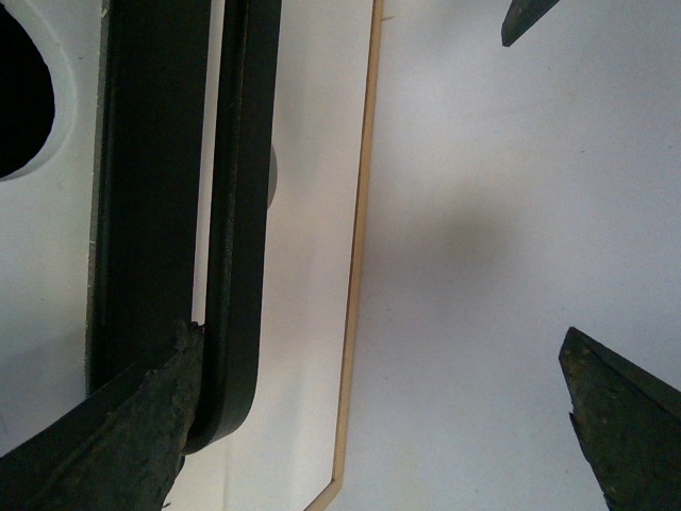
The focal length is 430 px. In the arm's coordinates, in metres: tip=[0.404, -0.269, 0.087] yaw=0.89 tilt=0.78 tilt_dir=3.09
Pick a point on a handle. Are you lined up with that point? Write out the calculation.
Handle: pixel (244, 212)
Where the gripper would land if it went straight down: (487, 317)
Error right in the picture ≈ -0.021 m
Error up in the picture ≈ 0.026 m
Picture right, in the arm's axes = (cos(yaw), sin(yaw)) = (cos(0.89), sin(0.89)) = (0.629, 0.777)
Picture up, in the arm's axes = (-sin(yaw), cos(yaw)) = (-0.777, 0.629)
Move = error right * picture right + error up * picture up = -0.021 * (0.629, 0.777) + 0.026 * (-0.777, 0.629) = (-0.033, 0.000) m
Target = tip + move = (0.404, -0.269) + (-0.033, 0.000) = (0.371, -0.269) m
Length of the move = sqrt((-0.033)^2 + 0.000^2) = 0.033 m
Lined up (within 0.02 m)? 0.033 >= 0.02, so no
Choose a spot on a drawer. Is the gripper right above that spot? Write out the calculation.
Drawer: pixel (54, 277)
Where the gripper would land if it went straight down: (487, 317)
Error right in the picture ≈ -0.055 m
Error up in the picture ≈ 0.012 m
Picture right, in the arm's axes = (cos(yaw), sin(yaw)) = (cos(0.89), sin(0.89)) = (0.629, 0.777)
Picture up, in the arm's axes = (-sin(yaw), cos(yaw)) = (-0.777, 0.629)
Move = error right * picture right + error up * picture up = -0.055 * (0.629, 0.777) + 0.012 * (-0.777, 0.629) = (-0.044, -0.035) m
Target = tip + move = (0.404, -0.269) + (-0.044, -0.035) = (0.360, -0.304) m
Length of the move = sqrt((-0.044)^2 + (-0.035)^2) = 0.056 m
Lined up (within 0.02 m)? 0.056 >= 0.02, so no
